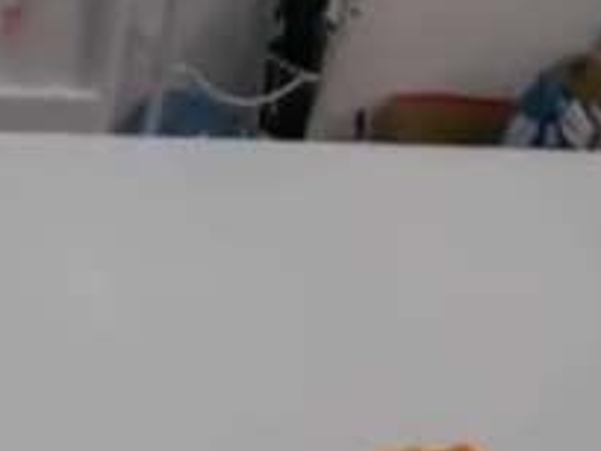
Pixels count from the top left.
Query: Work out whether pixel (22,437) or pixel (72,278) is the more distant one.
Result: pixel (72,278)
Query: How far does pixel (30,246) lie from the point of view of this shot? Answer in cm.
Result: 48.8
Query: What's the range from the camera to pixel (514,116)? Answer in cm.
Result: 235.1
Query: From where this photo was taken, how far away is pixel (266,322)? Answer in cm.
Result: 48.4
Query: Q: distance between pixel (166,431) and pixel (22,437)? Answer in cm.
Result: 6.0
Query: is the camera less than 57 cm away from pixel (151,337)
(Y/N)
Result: Y.
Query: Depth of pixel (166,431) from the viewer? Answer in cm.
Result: 38.9
